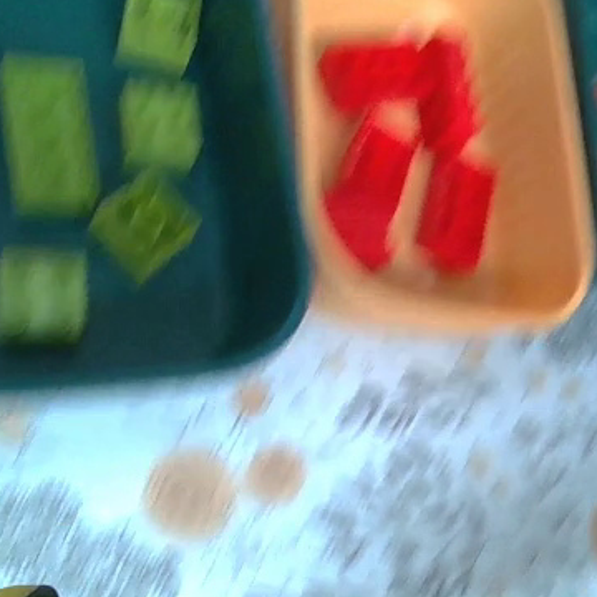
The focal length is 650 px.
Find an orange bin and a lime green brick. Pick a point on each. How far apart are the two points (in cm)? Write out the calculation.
Orange bin: at (529, 281), depth ≈ 36.1 cm
Lime green brick: at (50, 153), depth ≈ 27.1 cm
Difference in the image plane ≈ 23.4 cm
Depth difference = 36.1 - 27.1 = 9.0 cm
Distance = sqrt(difference in the image plane^2 + depth difference^2) = sqrt(23.4^2 + 9.0^2) = 25.1 cm
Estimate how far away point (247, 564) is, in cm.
28.9
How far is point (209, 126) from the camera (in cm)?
31.4
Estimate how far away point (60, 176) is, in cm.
27.2
